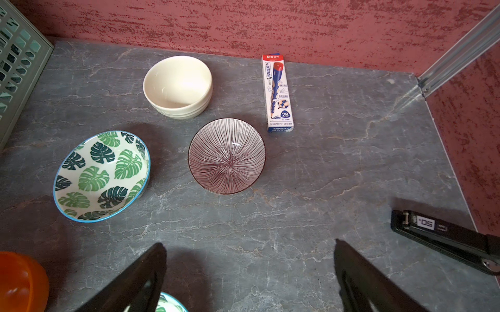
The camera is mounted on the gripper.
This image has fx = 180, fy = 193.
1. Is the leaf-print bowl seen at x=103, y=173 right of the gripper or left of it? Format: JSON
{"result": "left"}
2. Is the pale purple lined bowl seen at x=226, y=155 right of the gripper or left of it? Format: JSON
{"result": "left"}
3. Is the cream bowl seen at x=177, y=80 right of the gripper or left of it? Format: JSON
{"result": "left"}
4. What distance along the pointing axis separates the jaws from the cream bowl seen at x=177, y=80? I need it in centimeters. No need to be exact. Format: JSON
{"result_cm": 30}
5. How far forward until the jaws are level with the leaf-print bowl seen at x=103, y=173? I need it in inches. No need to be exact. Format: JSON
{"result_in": 7}
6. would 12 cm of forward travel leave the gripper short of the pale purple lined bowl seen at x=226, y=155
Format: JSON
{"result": true}
